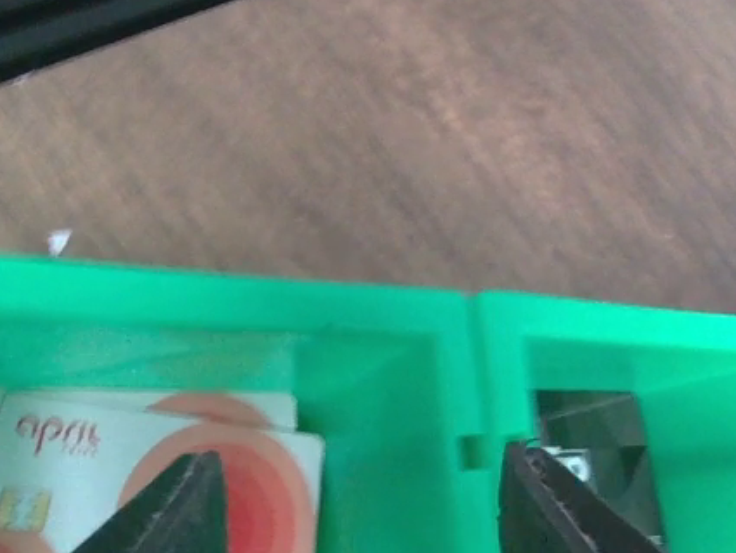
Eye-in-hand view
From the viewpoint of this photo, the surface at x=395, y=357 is 16.0cm away.
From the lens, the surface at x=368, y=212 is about 24.5cm away.
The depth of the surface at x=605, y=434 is 23.0cm.
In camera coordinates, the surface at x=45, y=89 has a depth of 20.9cm.
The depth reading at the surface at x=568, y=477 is 8.2cm.
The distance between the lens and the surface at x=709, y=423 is 22.1cm.
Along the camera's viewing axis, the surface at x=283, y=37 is 25.5cm out.
